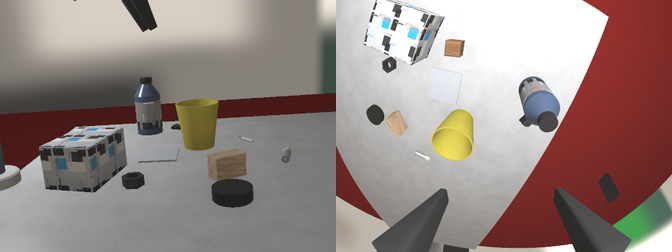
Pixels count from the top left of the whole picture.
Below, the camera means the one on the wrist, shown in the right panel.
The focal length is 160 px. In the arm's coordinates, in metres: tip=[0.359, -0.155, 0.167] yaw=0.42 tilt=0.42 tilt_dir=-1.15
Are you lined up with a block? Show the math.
Block: at (454, 48)
Spot straight below the gripper: (500, 93)
Offset right in the image ≈ -0.086 m
Offset up in the image ≈ 0.107 m
Image right, in the arm's axes = (cos(yaw), sin(yaw)) = (cos(0.42), sin(0.42)) = (0.913, 0.408)
Image up, in the arm's axes = (-sin(yaw), cos(yaw)) = (-0.408, 0.913)
Move = offset right · image right + offset up · image up = -0.086 · (0.913, 0.408) + 0.107 · (-0.408, 0.913) = (-0.122, 0.063) m
New position = tip + move = (0.359, -0.155) + (-0.122, 0.063) = (0.237, -0.092) m
Distance to move = √((-0.122)² + 0.063²) = 0.137 m
Lined up (within 0.02 m)? 0.137 ≥ 0.02, so no
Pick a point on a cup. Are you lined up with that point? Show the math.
Cup: at (453, 138)
Spot straight below the gripper: (500, 93)
Offset right in the image ≈ -0.113 m
Offset up in the image ≈ -0.101 m
Image right, in the arm's axes = (cos(yaw), sin(yaw)) = (cos(0.42), sin(0.42)) = (0.913, 0.408)
Image up, in the arm's axes = (-sin(yaw), cos(yaw)) = (-0.408, 0.913)
Move = offset right · image right + offset up · image up = -0.113 · (0.913, 0.408) + (-0.101) · (-0.408, 0.913) = (-0.062, -0.138) m
New position = tip + move = (0.359, -0.155) + (-0.062, -0.138) = (0.297, -0.293) m
Distance to move = √((-0.062)² + (-0.138)²) = 0.151 m
Lined up (within 0.02 m)? 0.151 ≥ 0.02, so no
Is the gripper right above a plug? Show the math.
Plug: at (524, 121)
Spot straight below the gripper: (500, 93)
Offset right in the image ≈ 0.058 m
Offset up in the image ≈ -0.067 m
Image right, in the arm's axes = (cos(yaw), sin(yaw)) = (cos(0.42), sin(0.42)) = (0.913, 0.408)
Image up, in the arm's axes = (-sin(yaw), cos(yaw)) = (-0.408, 0.913)
Move = offset right · image right + offset up · image up = 0.058 · (0.913, 0.408) + (-0.067) · (-0.408, 0.913) = (0.080, -0.038) m
New position = tip + move = (0.359, -0.155) + (0.080, -0.038) = (0.439, -0.193) m
Distance to move = √(0.080² + (-0.038)²) = 0.089 m
Lined up (within 0.02 m)? 0.089 ≥ 0.02, so no
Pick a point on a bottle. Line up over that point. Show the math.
Bottle: at (539, 104)
Spot straight below the gripper: (500, 93)
Offset right in the image ≈ 0.060 m
Offset up in the image ≈ 0.028 m, ignoring height (the point only appears below the landing spot because of the viewpoint)
Image right, in the arm's axes = (cos(yaw), sin(yaw)) = (cos(0.42), sin(0.42)) = (0.913, 0.408)
Image up, in the arm's axes = (-sin(yaw), cos(yaw)) = (-0.408, 0.913)
Move = offset right · image right + offset up · image up = 0.060 · (0.913, 0.408) + 0.028 · (-0.408, 0.913) = (0.043, 0.050) m
New position = tip + move = (0.359, -0.155) + (0.043, 0.050) = (0.402, -0.105) m
Distance to move = √(0.043² + 0.050²) = 0.066 m
Lined up already (within 0.02 m)? 0.066 ≥ 0.02, so no
